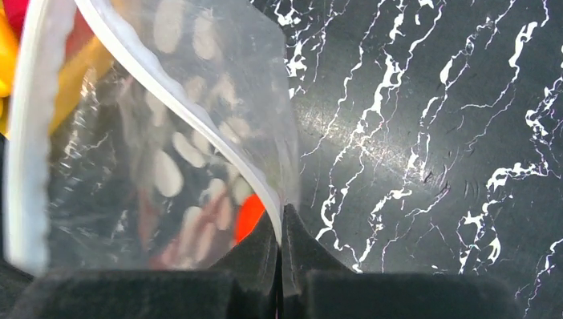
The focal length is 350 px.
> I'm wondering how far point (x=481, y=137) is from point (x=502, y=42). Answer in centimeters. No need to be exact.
10
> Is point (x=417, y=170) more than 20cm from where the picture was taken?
Yes
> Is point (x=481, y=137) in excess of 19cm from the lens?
Yes
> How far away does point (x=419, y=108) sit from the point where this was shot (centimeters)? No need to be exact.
37
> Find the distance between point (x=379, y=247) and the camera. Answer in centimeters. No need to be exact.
37
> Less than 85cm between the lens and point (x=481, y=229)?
Yes
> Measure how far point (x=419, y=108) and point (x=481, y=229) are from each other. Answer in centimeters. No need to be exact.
14
